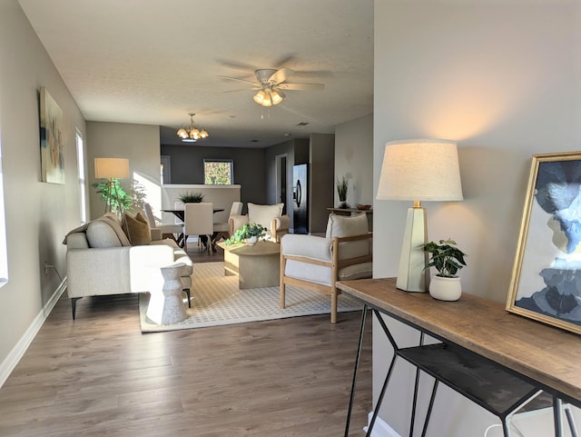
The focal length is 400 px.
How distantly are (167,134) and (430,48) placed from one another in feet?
29.2

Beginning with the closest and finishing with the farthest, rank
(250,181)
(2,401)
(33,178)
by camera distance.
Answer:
(2,401), (33,178), (250,181)

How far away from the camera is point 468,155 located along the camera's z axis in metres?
1.43

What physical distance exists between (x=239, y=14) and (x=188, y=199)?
4.94 meters

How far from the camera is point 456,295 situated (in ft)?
4.22

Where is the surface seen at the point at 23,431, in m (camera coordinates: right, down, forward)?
(-1.26, 1.00, 1.90)

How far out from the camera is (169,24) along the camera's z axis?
3371mm

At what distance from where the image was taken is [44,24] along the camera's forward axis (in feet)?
11.1

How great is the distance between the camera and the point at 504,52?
128cm

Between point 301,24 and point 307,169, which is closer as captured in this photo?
point 301,24

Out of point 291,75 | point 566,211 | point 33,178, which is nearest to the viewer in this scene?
point 566,211

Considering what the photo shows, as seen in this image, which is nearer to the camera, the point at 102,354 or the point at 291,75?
the point at 102,354

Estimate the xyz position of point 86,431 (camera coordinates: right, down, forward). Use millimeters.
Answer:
(-965, 1006, 1900)

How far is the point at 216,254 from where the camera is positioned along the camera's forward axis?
7191mm

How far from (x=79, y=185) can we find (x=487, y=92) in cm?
649

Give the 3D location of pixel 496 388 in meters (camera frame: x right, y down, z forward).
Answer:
(0.55, 0.45, 1.07)

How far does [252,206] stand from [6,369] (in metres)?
4.53

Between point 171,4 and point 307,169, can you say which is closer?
point 171,4

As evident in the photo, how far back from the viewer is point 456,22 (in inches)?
57.2

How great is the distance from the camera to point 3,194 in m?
2.53

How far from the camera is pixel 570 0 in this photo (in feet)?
3.57

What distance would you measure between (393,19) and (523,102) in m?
0.80

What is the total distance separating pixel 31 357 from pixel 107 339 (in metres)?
0.50
